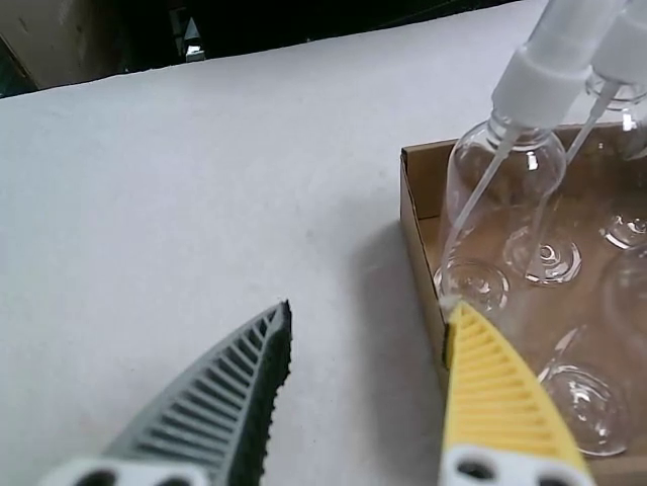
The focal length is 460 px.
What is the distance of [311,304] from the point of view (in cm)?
23.6

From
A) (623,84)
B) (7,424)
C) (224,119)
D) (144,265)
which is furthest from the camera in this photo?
(224,119)

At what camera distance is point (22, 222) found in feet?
0.979

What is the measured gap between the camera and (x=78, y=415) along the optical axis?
0.210 metres

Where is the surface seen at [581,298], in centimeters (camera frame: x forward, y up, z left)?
(22.2, -2.6, -12.5)

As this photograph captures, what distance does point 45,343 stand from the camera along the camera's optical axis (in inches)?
9.33

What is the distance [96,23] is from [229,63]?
3.647 ft

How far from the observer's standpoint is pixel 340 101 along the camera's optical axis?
1.147 ft

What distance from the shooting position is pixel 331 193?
11.31 inches

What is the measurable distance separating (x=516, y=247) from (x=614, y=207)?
0.066 metres

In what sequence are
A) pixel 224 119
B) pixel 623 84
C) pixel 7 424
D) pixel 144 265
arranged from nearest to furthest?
pixel 623 84 → pixel 7 424 → pixel 144 265 → pixel 224 119

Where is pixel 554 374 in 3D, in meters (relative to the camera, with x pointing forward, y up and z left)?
(0.199, -0.056, -0.100)

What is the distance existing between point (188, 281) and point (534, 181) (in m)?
0.180

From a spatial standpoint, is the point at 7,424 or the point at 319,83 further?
the point at 319,83

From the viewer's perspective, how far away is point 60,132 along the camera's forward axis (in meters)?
0.361

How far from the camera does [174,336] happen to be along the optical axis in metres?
0.232

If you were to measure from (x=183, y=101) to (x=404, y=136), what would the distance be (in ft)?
0.600

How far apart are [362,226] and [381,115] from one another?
0.357 feet

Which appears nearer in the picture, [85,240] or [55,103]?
[85,240]

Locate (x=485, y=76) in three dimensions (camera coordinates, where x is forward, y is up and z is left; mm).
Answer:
(353, 129, -125)

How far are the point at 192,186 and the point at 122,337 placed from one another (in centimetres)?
11.2

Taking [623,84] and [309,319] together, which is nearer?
[623,84]

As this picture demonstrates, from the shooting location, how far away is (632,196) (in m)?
0.248
